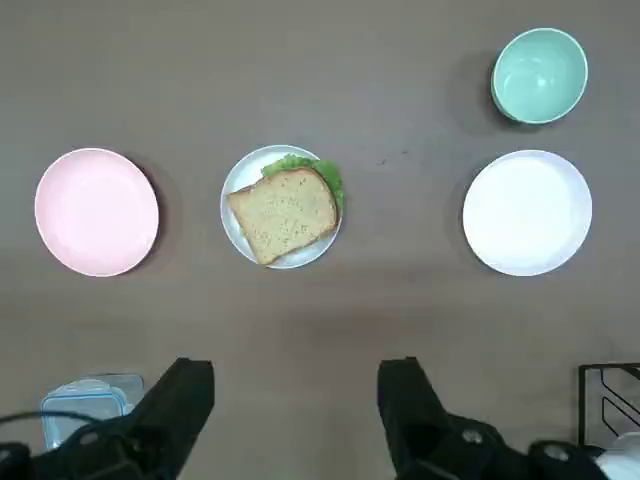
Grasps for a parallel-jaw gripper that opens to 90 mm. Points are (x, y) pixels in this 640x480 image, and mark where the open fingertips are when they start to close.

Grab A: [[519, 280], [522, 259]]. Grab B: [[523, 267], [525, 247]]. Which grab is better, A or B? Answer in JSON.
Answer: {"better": "A", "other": "too_narrow"}

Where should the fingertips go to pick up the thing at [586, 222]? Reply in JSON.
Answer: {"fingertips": [[529, 169], [534, 144]]}

